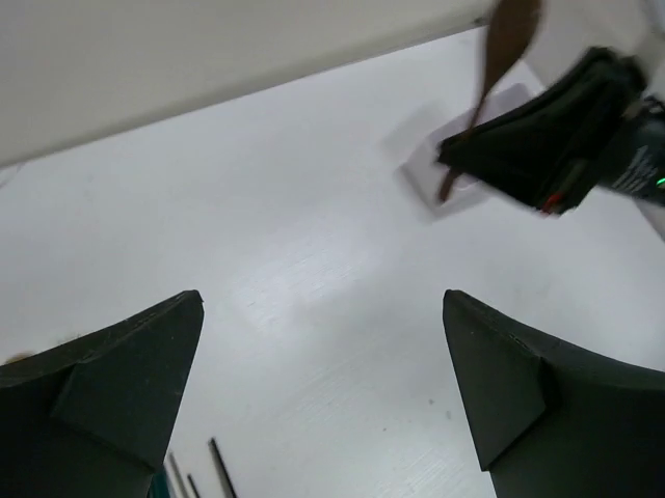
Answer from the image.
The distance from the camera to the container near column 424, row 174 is 595 mm.
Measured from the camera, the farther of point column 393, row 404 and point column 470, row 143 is point column 393, row 404.
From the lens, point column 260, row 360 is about 462 mm away.
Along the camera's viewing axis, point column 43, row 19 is 342 mm out.
